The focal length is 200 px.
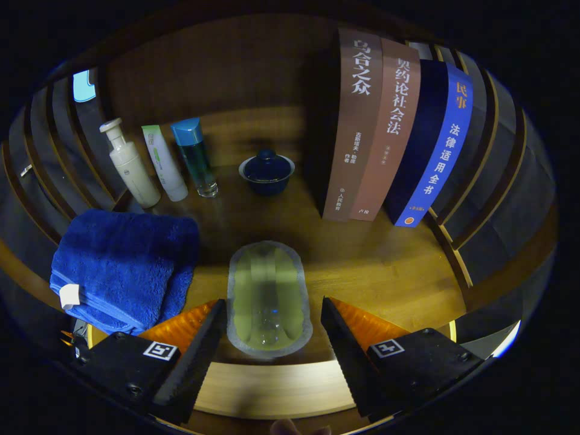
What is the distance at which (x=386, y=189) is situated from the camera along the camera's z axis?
21.3cm

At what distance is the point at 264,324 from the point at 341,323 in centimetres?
6.4

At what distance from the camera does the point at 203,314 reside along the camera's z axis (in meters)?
0.109

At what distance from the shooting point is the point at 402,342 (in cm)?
6.2

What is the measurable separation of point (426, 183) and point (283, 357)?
25.6 cm

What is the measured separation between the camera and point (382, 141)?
163 mm

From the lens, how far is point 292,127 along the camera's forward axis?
30.1 cm

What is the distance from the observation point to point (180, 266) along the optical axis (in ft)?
0.577

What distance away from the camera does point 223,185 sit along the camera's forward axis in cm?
30.6

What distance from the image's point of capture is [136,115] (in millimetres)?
222

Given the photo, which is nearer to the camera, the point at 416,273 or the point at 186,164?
the point at 416,273

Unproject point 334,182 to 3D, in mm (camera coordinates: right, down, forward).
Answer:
(49, -44, 210)

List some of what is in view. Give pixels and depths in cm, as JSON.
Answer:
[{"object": "folded blue towel", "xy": [122, 269], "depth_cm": 12.9}, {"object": "wooden worktop", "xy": [390, 272], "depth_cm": 20.0}, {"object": "dark blue lidded bowl", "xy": [267, 173], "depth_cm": 25.0}]

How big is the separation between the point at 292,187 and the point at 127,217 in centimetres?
23.6

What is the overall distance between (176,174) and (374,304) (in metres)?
0.324

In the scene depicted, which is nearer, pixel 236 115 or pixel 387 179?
pixel 387 179

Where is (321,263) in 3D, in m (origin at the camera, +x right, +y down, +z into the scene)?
(0.035, 0.057, 0.212)
